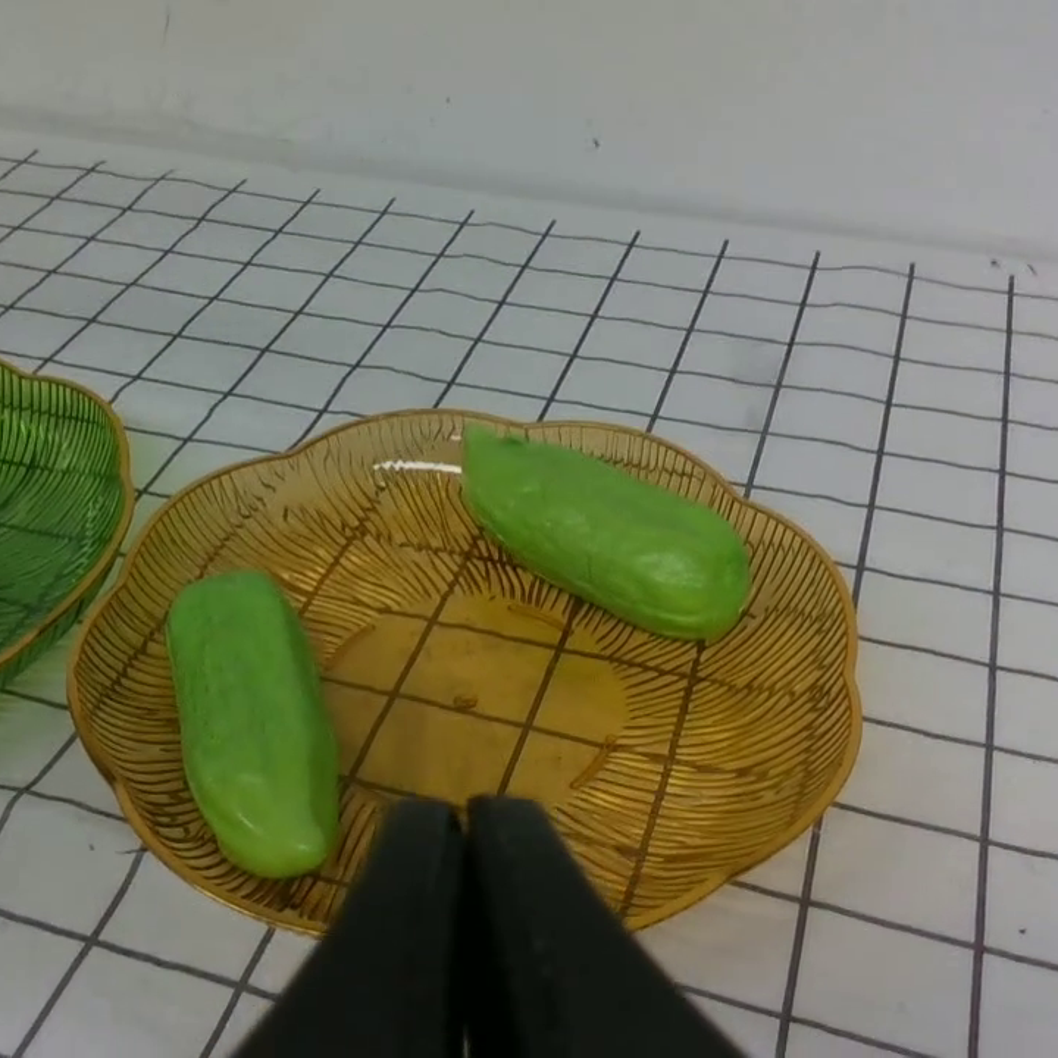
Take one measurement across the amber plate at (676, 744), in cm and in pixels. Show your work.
Actual size ≈ 24.7 cm
Edge pixels: (69, 676), (854, 665)
Size in pixels = sqrt((854 - 69)^2 + (676 - 665)^2) = 785 px
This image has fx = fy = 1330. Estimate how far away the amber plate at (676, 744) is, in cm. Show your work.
Depth = focal length * actual size / size in pixels = 1330 * 24.7 / 785 = 41.8 cm
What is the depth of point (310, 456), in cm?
51.5
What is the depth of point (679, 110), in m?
0.71
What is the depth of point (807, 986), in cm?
36.9
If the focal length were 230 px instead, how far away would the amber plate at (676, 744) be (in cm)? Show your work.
Depth = focal length * actual size / size in pixels = 230 * 24.7 / 785 = 7.2 cm
